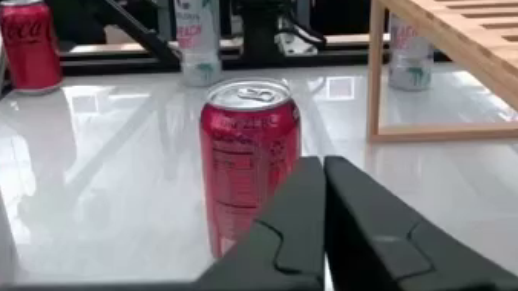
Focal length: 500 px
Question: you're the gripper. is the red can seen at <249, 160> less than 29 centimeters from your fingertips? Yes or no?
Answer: Yes.

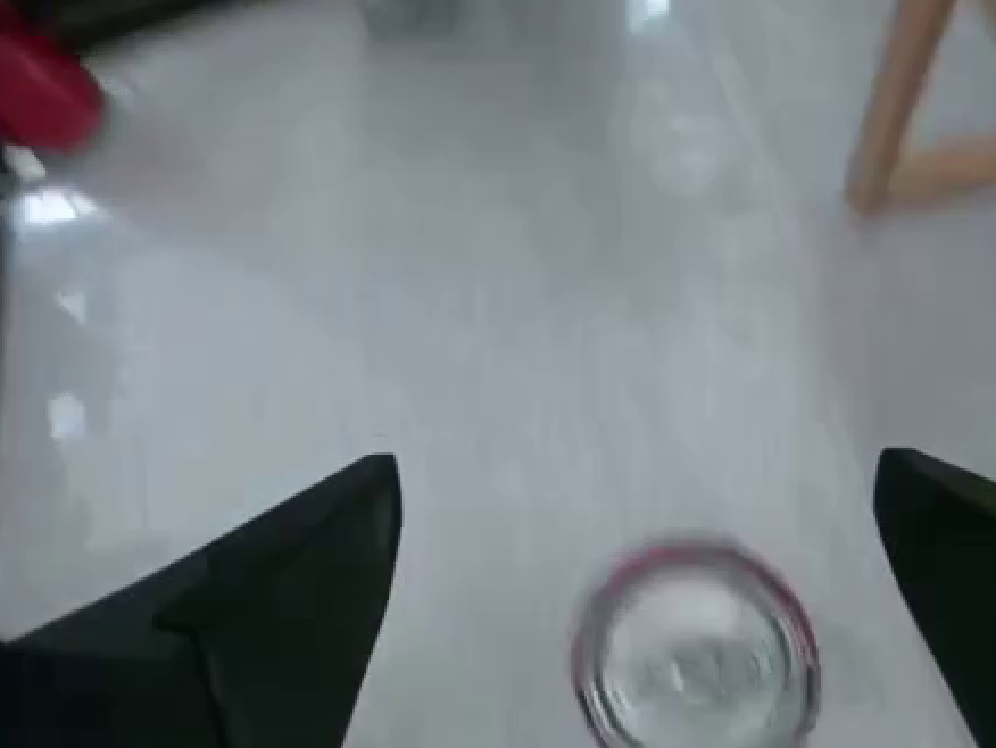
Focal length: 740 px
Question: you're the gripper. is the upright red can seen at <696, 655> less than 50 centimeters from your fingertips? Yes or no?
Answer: Yes.

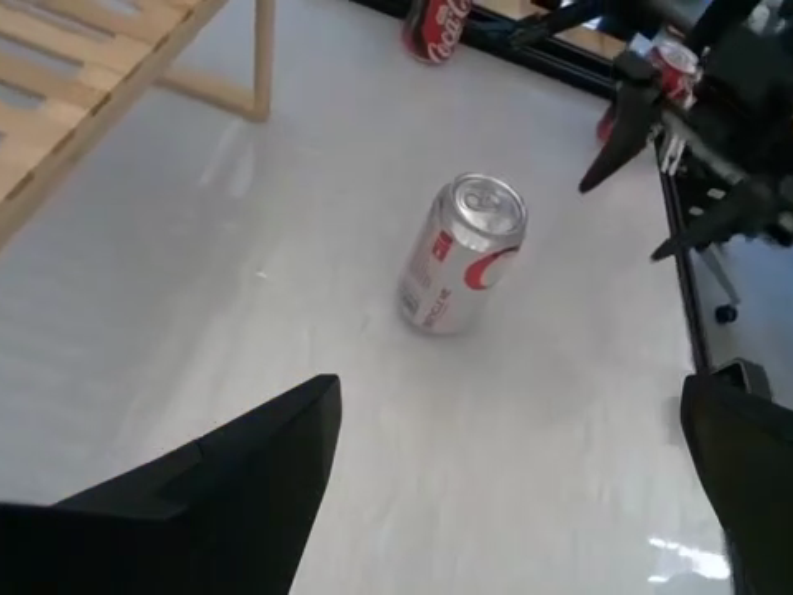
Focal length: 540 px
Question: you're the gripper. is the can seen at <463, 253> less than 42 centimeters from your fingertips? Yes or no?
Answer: Yes.

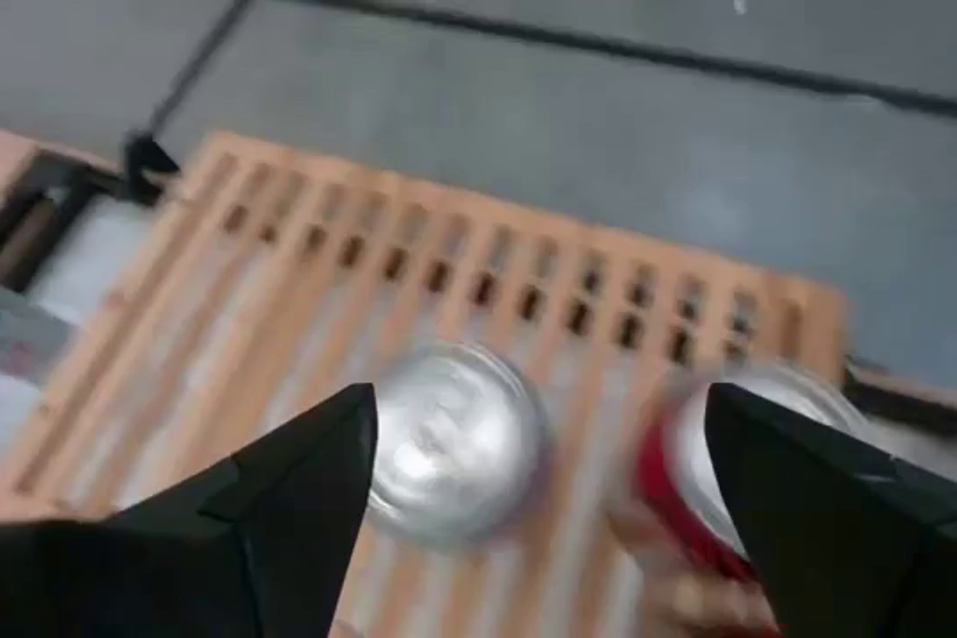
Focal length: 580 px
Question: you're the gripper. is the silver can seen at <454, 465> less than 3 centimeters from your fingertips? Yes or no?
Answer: No.

